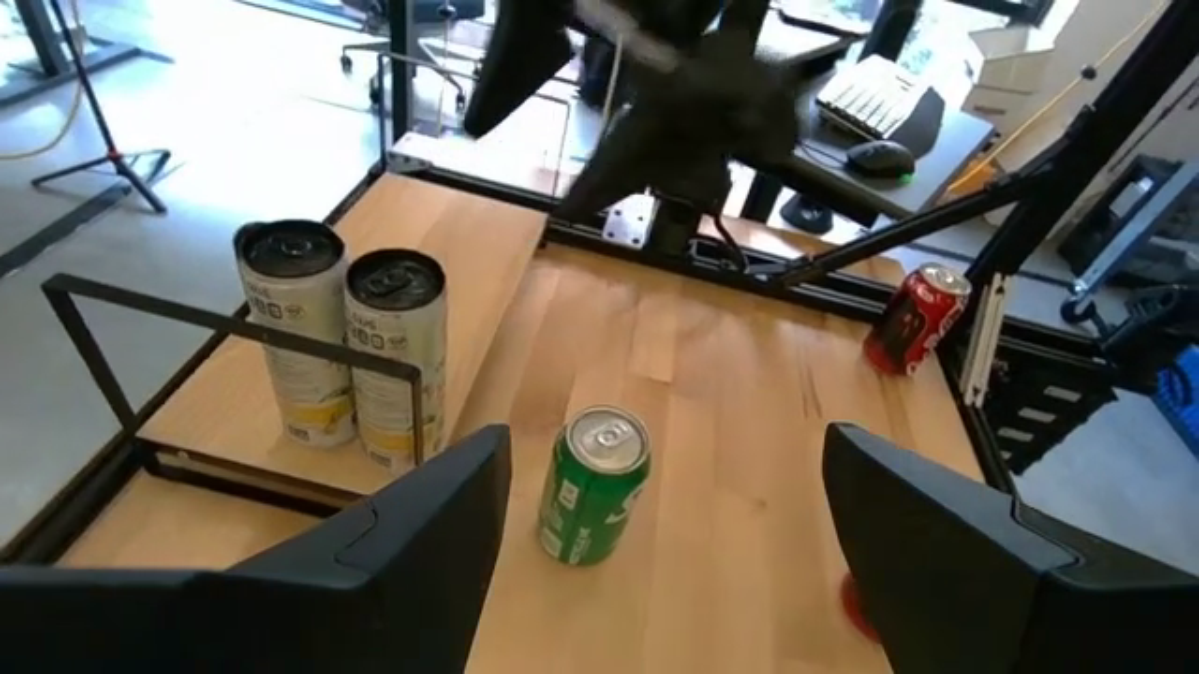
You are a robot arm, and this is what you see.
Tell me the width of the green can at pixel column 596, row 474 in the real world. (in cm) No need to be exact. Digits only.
6

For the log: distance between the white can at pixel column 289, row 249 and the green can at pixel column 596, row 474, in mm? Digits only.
219

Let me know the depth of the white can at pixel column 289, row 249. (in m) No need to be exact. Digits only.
0.34

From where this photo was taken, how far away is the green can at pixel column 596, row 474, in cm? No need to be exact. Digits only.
37

